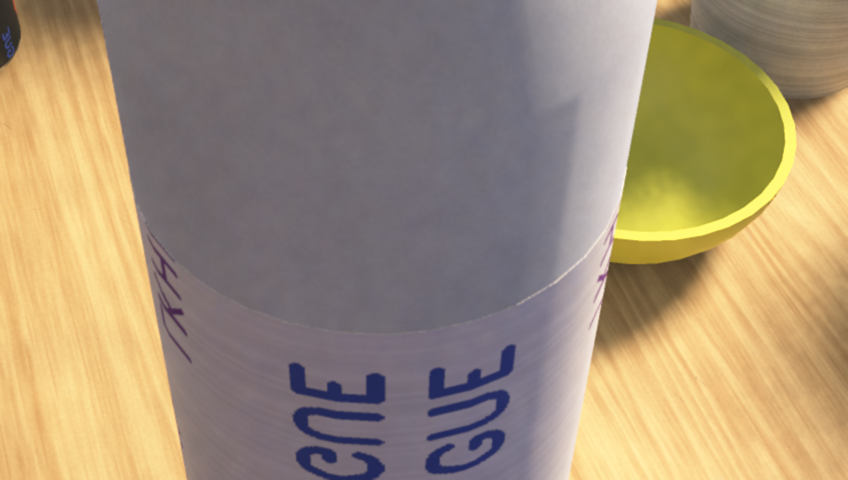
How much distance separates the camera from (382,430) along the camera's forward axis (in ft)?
0.682

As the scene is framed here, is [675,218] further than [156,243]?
Yes

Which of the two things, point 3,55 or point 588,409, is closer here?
point 588,409

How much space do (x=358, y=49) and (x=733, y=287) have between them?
0.840ft

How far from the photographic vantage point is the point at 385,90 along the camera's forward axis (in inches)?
6.35

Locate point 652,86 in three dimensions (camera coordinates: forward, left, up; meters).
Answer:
(0.430, -0.070, 0.047)

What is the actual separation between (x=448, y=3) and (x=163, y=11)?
3.5cm

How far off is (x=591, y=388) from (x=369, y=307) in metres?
0.193

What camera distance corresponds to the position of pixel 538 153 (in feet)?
0.569

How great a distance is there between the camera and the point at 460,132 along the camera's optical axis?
165 millimetres

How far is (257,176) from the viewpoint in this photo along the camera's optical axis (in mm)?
172

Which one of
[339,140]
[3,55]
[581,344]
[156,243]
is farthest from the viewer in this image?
[3,55]

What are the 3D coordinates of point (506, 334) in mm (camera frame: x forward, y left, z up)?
(199, -12, -13)

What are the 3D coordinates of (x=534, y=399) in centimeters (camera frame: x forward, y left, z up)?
(21.8, -1.7, -2.5)

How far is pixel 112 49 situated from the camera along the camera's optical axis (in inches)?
7.12

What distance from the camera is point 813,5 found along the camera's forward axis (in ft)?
1.359

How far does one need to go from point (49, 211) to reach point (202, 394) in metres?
0.204

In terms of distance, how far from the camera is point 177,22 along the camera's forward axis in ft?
0.545

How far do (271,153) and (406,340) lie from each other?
0.038 metres

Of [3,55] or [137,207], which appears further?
[3,55]

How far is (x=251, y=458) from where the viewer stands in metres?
0.224

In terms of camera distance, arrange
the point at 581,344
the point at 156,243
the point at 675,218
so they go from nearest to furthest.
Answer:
the point at 156,243, the point at 581,344, the point at 675,218

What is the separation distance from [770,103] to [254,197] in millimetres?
260
